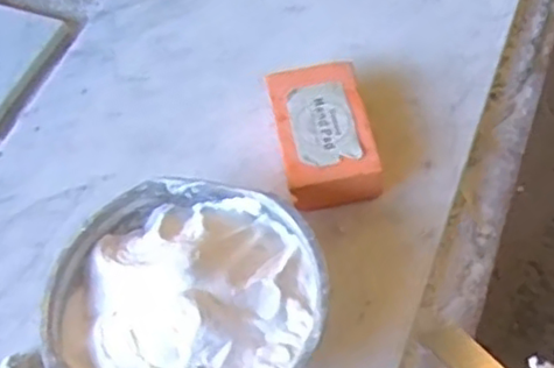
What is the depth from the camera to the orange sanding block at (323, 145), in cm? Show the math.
Edges: (311, 66), (341, 204)
Real size parallel to the image plane ≈ 9.1 cm
Apparent size = √((341 - 311)² + (204 - 66)²) = 141 px
Focal length ≈ 750 px
Depth = focal length × real size / apparent size = 750 × 9.1 / 141 = 48.4 cm
